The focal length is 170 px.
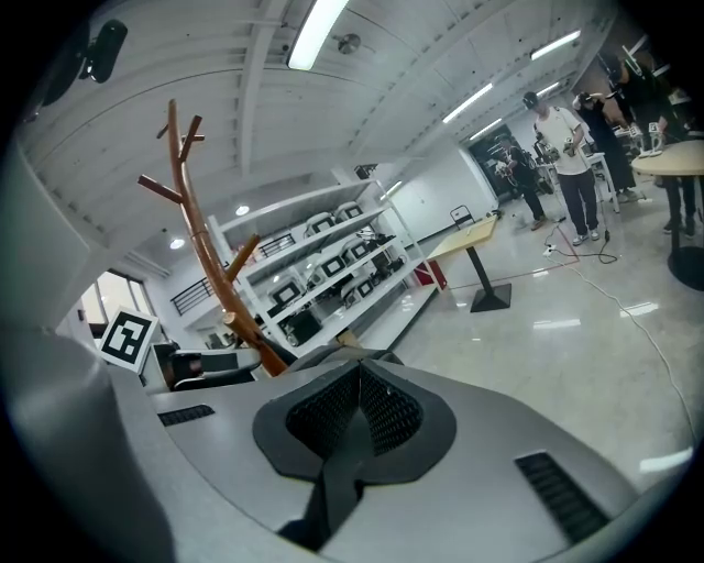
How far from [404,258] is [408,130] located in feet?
9.730

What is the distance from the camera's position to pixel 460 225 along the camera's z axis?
4155 mm

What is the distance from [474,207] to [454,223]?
30.33 inches

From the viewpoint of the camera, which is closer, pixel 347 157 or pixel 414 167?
pixel 347 157

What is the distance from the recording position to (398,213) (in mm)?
2093

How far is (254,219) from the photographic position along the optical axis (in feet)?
4.070

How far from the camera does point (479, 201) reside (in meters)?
3.745

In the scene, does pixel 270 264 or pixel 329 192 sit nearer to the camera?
pixel 270 264

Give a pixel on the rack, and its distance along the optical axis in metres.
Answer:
[205,247], 0.204 metres

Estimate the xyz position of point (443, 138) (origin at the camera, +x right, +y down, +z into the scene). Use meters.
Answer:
(2.357, -3.891, 3.448)

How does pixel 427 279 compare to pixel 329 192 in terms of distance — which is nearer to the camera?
pixel 329 192

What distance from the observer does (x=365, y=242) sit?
6.552ft

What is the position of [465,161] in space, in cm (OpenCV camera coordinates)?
(289.3, -318.2, 344.5)

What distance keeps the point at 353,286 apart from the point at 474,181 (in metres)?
4.559

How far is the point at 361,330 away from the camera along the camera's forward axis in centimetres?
218.9

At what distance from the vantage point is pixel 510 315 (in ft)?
3.594

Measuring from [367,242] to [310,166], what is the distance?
4.952 ft

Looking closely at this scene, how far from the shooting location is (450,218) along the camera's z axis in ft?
14.803
